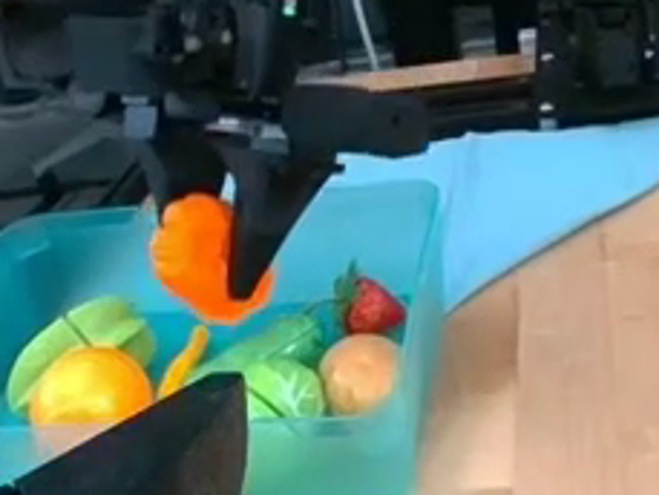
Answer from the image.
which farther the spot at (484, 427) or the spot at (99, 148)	the spot at (99, 148)
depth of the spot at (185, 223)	43.3 centimetres
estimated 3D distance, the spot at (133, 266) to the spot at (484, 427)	23.7 centimetres
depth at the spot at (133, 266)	55.0 centimetres
